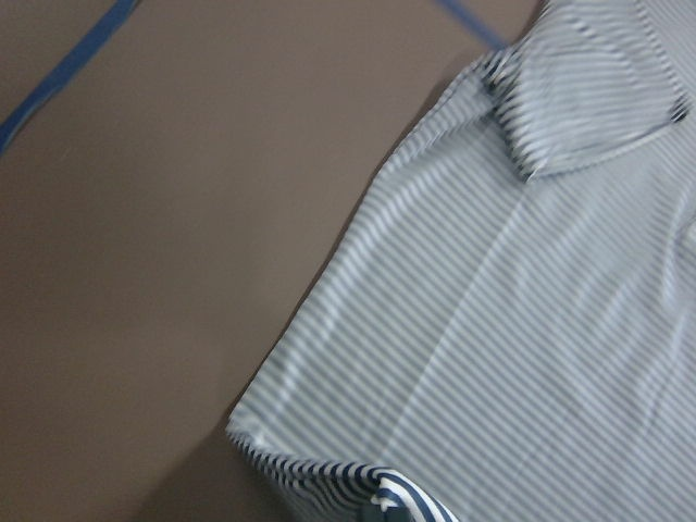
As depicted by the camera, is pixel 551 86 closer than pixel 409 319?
No

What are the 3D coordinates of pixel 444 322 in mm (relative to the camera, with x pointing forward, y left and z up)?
(304, -57, -35)

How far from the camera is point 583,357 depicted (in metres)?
0.327

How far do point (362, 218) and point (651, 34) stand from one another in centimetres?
27.9

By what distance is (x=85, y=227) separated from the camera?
25.4cm

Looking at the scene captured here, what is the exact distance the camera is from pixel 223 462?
0.258 metres

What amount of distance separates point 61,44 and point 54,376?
6.68 inches

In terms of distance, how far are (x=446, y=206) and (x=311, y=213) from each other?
0.282 ft

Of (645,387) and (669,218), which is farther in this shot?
(669,218)

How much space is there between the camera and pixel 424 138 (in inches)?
12.42

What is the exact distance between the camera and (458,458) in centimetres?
29.3

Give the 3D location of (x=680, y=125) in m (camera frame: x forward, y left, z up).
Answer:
(0.376, -0.247, 0.103)

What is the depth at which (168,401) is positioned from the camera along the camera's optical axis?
25.5cm

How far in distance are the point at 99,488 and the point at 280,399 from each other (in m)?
0.094

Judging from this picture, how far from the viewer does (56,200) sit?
0.827 feet

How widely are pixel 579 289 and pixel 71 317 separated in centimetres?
30.1

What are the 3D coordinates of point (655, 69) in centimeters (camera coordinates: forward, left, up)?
(37.7, -23.0, 14.6)

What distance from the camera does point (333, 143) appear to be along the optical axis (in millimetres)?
298

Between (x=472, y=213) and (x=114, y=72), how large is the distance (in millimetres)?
220

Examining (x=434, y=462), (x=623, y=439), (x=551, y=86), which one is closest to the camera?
(x=434, y=462)

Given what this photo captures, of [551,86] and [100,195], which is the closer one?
[100,195]

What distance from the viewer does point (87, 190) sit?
0.842 ft

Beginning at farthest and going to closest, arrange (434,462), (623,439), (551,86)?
1. (551,86)
2. (623,439)
3. (434,462)
